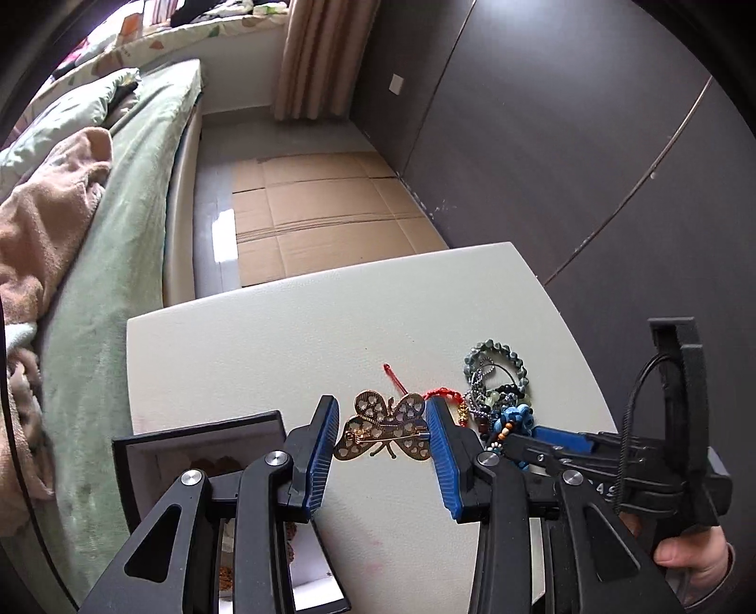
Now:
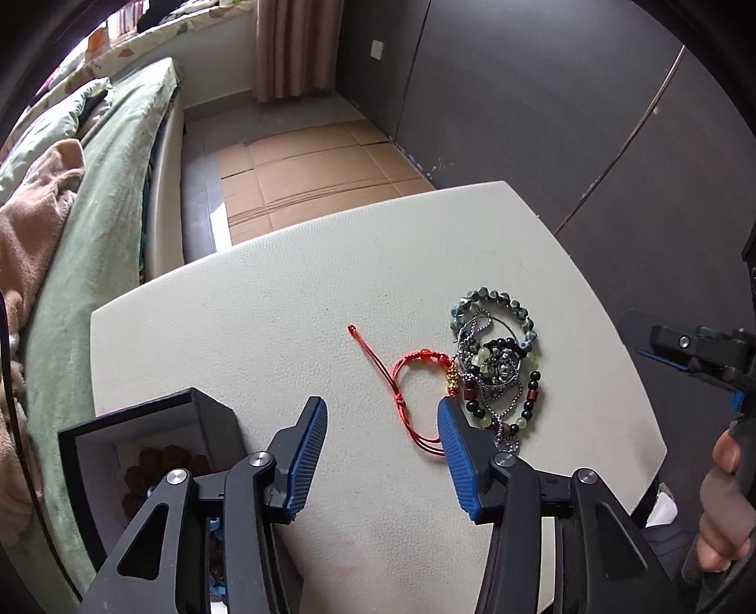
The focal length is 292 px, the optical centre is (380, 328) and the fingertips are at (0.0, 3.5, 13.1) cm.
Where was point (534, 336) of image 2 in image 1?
[526, 382]
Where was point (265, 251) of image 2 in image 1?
[299, 287]
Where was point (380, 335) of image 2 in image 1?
[405, 373]
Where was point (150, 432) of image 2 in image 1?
[200, 444]
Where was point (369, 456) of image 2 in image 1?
[393, 470]
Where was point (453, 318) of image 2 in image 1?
[466, 364]
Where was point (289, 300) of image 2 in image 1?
[320, 333]
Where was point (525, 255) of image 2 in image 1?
[524, 313]
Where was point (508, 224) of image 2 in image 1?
[512, 283]
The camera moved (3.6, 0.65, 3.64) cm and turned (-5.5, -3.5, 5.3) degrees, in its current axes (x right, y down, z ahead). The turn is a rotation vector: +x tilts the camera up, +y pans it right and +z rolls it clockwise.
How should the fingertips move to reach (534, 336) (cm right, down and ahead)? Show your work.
Same point in image 1: (526, 382)
Lens distortion: too large to triangulate
Estimated depth ≈ 19.7 cm
Right of the camera ≈ 11.6 cm
Down from the camera ≈ 0.6 cm
From the fingertips = (right, down, depth) - fingertips = (11.6, 0.6, 19.7) - (0.0, 3.5, 13.1) = (11.6, -2.9, 6.6) cm
Would closing now pinch that exact spot? no
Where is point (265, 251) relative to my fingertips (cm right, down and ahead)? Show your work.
Same point in image 1: (299, 287)
Lens distortion: too large to triangulate
Estimated depth ≈ 20.2 cm
Right of the camera ≈ -8.6 cm
Down from the camera ≈ -5.8 cm
From the fingertips = (right, down, depth) - fingertips = (-8.6, -5.8, 20.2) - (0.0, 3.5, 13.1) = (-8.6, -9.3, 7.1) cm
Would closing now pinch that exact spot? no
